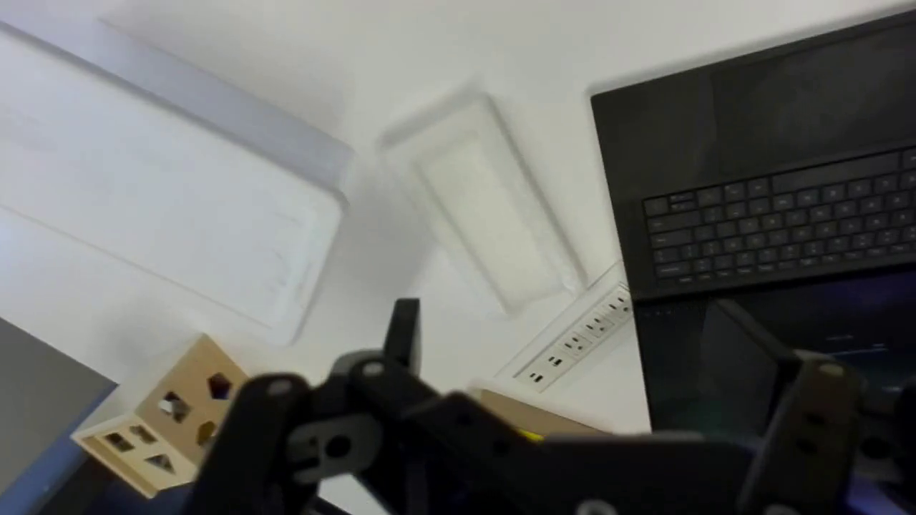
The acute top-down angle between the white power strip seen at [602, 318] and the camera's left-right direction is 58 degrees.
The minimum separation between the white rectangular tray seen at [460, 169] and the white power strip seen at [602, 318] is 3.4 centimetres.
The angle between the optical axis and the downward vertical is 36 degrees.
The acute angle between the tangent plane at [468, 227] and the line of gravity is 89 degrees.
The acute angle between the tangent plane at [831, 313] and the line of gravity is 21 degrees.
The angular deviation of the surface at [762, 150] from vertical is 88 degrees.
